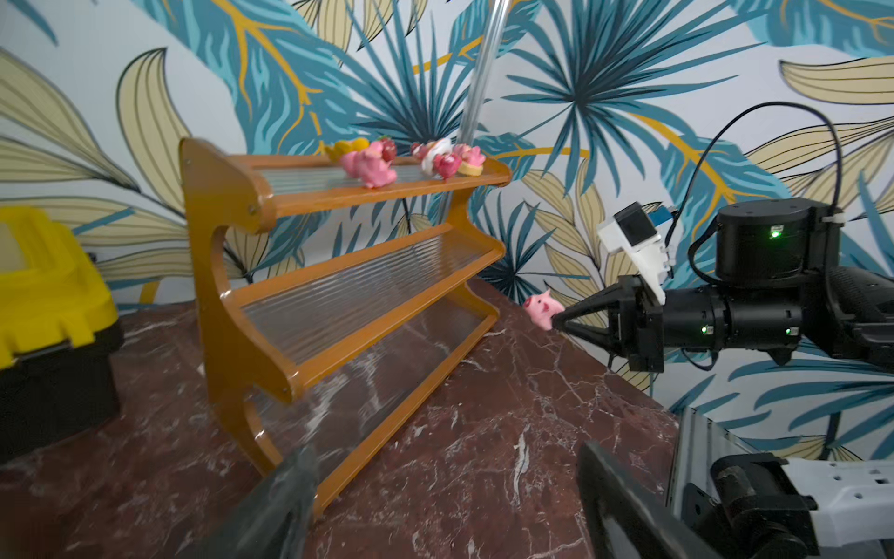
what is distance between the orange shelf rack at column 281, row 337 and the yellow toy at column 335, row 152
17.7 cm
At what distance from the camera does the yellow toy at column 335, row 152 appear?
30.1 cm
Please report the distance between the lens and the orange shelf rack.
31.0 cm
